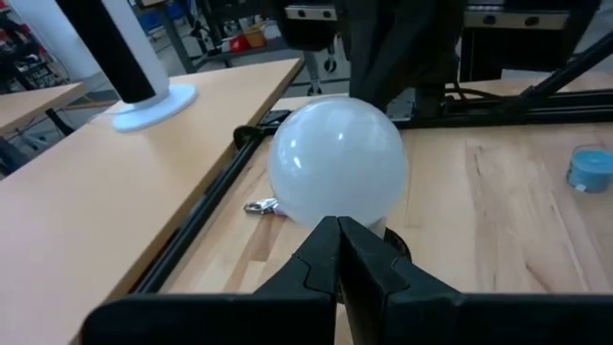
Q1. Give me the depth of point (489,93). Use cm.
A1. Roughly 63.2 centimetres.

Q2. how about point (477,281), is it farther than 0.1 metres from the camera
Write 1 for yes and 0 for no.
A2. 1

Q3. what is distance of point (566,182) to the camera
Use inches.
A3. Roughly 16.7 inches.

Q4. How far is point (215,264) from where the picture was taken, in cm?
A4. Roughly 46.8 centimetres.

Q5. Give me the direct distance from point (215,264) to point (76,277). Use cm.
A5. Roughly 25.6 centimetres.

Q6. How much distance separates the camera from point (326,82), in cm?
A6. Roughly 258.7 centimetres.

